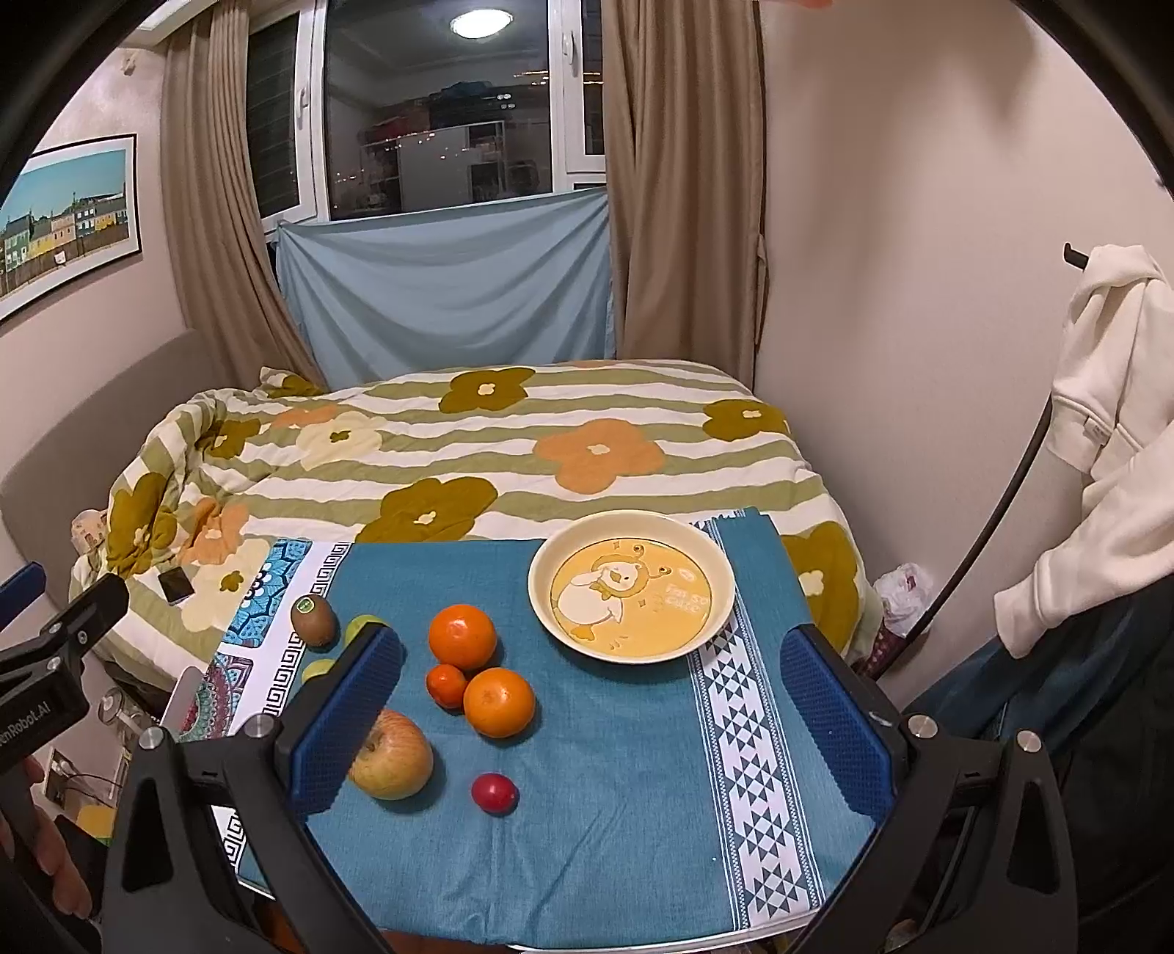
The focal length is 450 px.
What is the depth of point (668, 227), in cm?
124.9
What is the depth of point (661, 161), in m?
1.114
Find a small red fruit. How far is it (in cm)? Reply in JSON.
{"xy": [495, 793], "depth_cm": 27.1}
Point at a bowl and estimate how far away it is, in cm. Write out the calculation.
Pixel: (633, 588)
Edges: (528, 587), (734, 587)
Apparent size = 734 - 528 = 206 px
Real size ~ 20.0 cm
Depth = focal length * real size / apparent size = 450 * 20.0 / 206 = 43.7 cm
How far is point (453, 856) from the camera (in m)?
0.244
